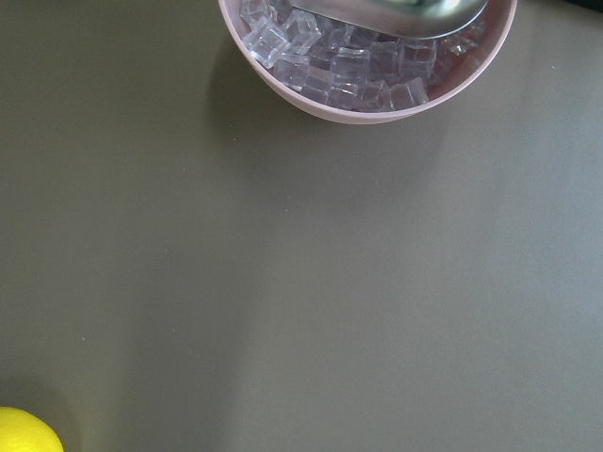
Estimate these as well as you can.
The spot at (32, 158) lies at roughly 35.9 centimetres from the camera.
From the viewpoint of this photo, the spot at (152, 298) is 35.4 centimetres away.
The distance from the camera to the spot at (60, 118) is 36.2 centimetres.
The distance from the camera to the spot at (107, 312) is 35.2 centimetres.
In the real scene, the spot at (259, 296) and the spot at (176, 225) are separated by 9.0 centimetres, point to point.
